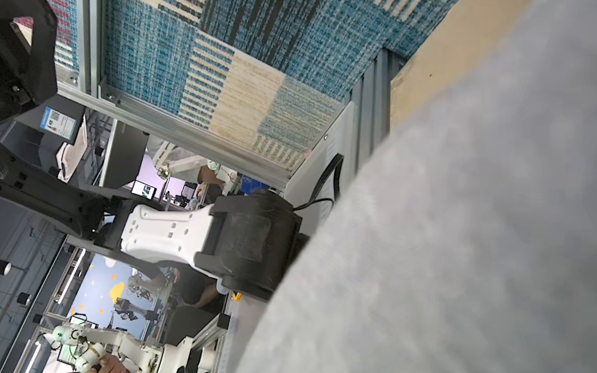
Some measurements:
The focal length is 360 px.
(1) Using depth, how far is point column 70, row 214 from point column 184, row 142?
A: 28.6cm B: 9.8cm C: 48.7cm D: 16.7cm
Solution: A: 28.6cm
(2) Estimate depth: point column 158, row 115.
A: 33.0cm B: 66.1cm
Solution: B: 66.1cm
(3) Need to know how much deeper point column 184, row 142 is than point column 350, row 41.
A: 29.5cm B: 20.1cm C: 9.3cm D: 13.7cm
Solution: D: 13.7cm
(4) In the actual world, point column 199, row 233 is how far from point column 158, row 115?
A: 72.0cm B: 40.4cm
Solution: B: 40.4cm
(5) What's the extra depth of point column 143, row 68 beyond point column 199, row 233?
A: 26.8cm B: 17.7cm
Solution: A: 26.8cm
(6) If I'm looking through this camera, how far away is point column 70, row 214?
A: 41.7cm B: 11.1cm C: 17.2cm D: 26.8cm
Solution: A: 41.7cm
(7) Can you tell how far point column 348, row 131 is from the camera?
A: 36.6cm B: 76.6cm C: 52.9cm D: 110.9cm
Solution: C: 52.9cm
